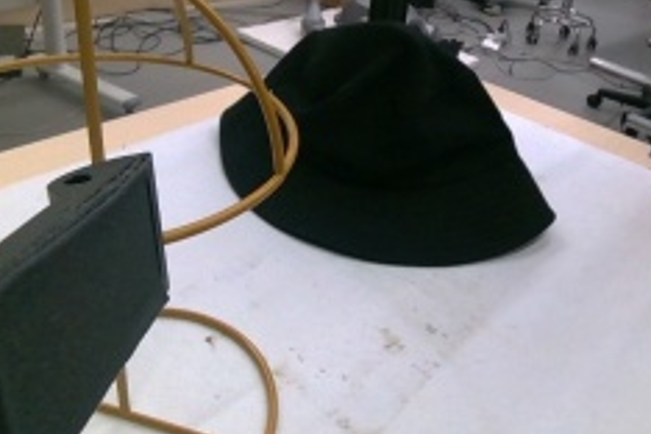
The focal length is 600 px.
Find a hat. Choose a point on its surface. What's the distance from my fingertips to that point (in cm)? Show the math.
Where the fingertips would meet: pixel (444, 181), depth ~ 11.2 cm
Hat: pixel (385, 148), depth ~ 50.0 cm
Ahead = object depth - fingertip depth = 50.0 - 11.2 = 38.8 cm
Right of the fingertips ~ -1.2 cm
Down from the fingertips ~ -0.4 cm
Total distance = sqrt(ahead**2 + right**2 + down**2) = sqrt(38.8**2 + (-1.2)**2 + (-0.4)**2) = 38.8 cm
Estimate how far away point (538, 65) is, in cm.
292.8
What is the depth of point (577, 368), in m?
0.40
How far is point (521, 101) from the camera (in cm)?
81.8
